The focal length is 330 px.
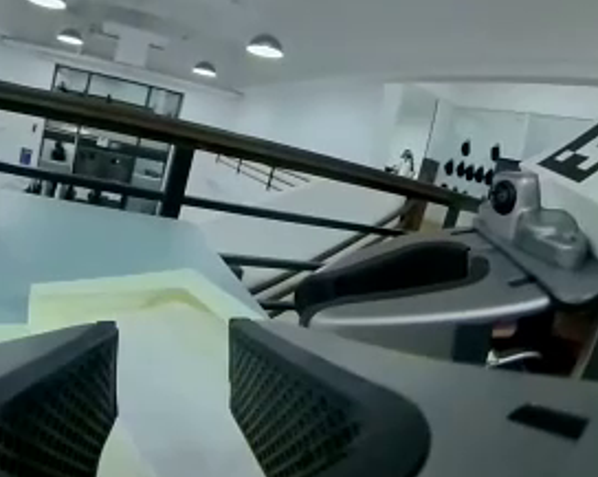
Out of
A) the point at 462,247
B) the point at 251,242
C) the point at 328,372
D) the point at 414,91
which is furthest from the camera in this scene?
the point at 414,91

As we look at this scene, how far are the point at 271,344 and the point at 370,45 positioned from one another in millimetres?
5018

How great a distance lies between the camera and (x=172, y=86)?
259.05 inches

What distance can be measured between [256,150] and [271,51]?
157.79 inches

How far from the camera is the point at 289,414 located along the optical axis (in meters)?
0.092

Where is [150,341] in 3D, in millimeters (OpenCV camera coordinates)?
(-164, 129, 366)

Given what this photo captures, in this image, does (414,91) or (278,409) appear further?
(414,91)

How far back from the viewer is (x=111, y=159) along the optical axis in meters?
6.771

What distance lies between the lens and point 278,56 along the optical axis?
434.6 centimetres

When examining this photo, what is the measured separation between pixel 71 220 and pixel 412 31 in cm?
440.9

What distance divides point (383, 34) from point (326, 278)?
15.786ft

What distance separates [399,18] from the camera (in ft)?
12.425

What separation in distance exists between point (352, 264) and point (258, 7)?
17.559 ft

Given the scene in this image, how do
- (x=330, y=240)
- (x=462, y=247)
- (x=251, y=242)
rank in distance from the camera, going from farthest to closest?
(x=330, y=240) > (x=251, y=242) > (x=462, y=247)

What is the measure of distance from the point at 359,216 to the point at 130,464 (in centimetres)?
329.7

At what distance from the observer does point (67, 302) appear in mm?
316

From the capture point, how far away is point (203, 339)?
413 mm

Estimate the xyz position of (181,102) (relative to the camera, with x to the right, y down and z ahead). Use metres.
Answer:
(-2.570, -3.108, 6.806)

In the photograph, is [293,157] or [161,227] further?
[293,157]

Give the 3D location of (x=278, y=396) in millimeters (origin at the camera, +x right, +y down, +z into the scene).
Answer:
(-4, 45, 96)

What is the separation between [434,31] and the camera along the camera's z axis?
3523mm

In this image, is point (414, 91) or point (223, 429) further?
point (414, 91)

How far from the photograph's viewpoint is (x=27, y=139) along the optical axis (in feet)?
17.842
